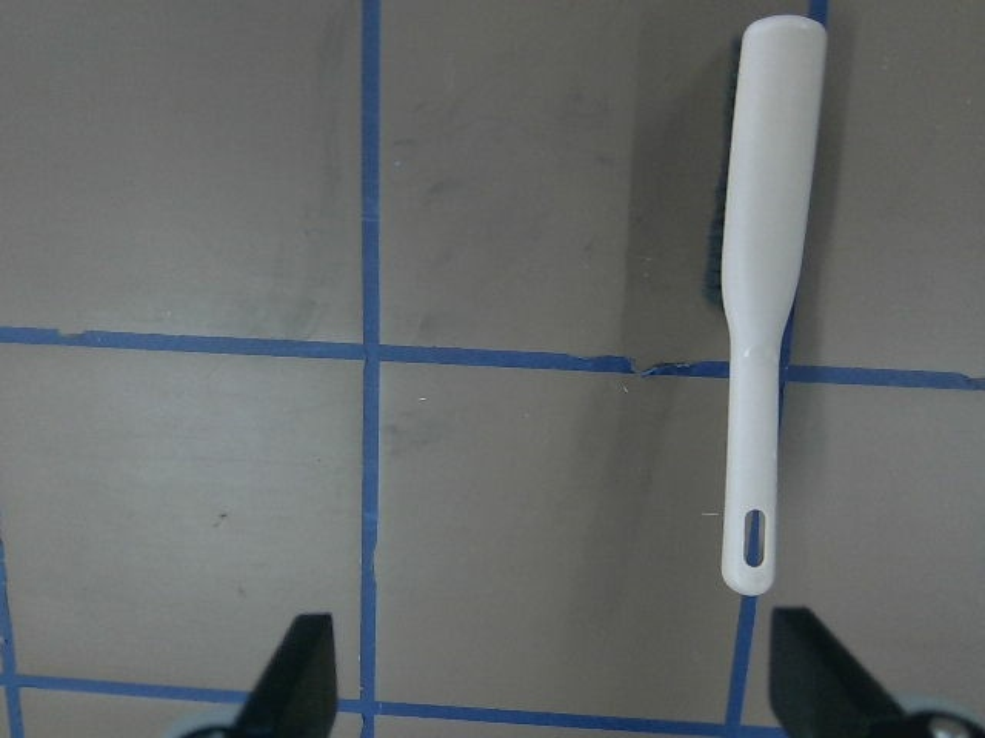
The along-axis distance from the fingertips to the brush handle located at (781, 62) works out to 18.7 cm.
To point straight at the brush handle located at (781, 62), the robot's hand shifts in its camera picture up.
To be in line with the brush handle located at (781, 62), the fingertips should slide 12.0 cm to the right.
